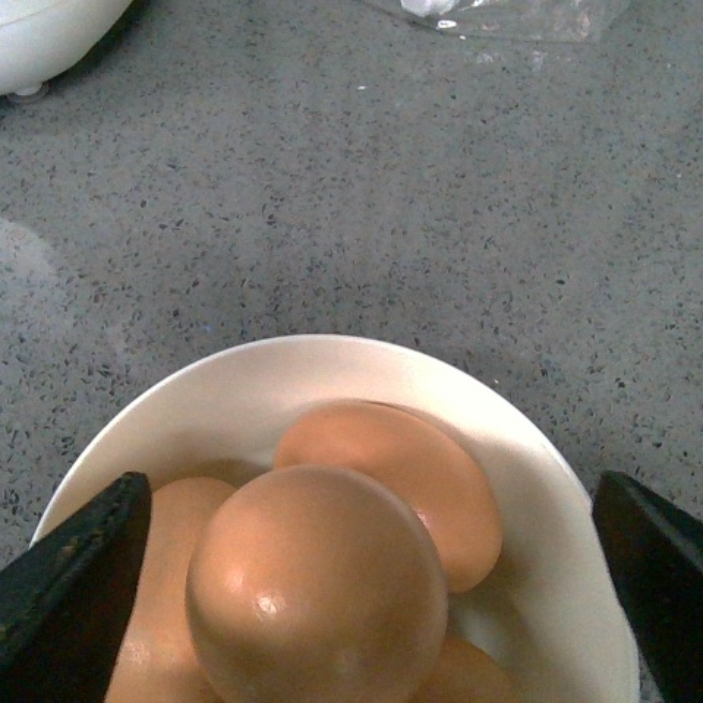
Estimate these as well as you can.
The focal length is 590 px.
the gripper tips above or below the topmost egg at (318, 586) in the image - Above.
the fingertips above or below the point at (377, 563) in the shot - Above.
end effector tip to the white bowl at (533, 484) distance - 0.047 meters.
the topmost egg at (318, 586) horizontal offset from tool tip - Left 0.007 meters.
